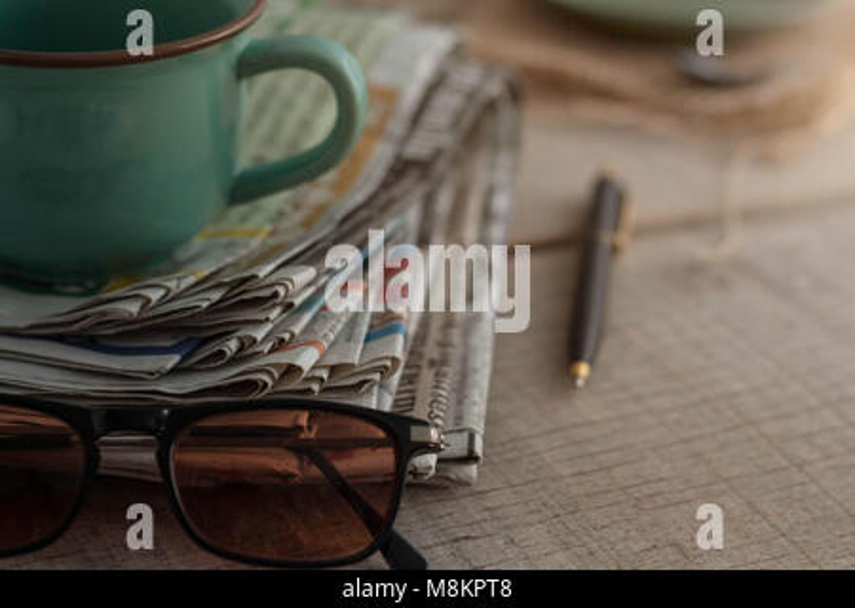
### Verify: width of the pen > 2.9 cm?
No

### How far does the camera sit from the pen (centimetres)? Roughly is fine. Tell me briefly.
Approximately 69 cm.

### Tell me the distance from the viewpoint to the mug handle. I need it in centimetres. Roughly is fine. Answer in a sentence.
That's 62 cm.

